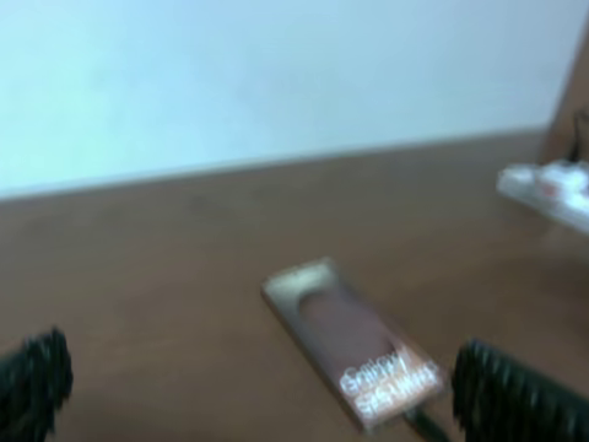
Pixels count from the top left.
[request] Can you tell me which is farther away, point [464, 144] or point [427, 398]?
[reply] Point [464, 144]
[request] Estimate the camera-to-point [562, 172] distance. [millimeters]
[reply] 556 mm
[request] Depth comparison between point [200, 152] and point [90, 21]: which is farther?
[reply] Point [200, 152]
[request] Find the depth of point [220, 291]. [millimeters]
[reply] 369 mm
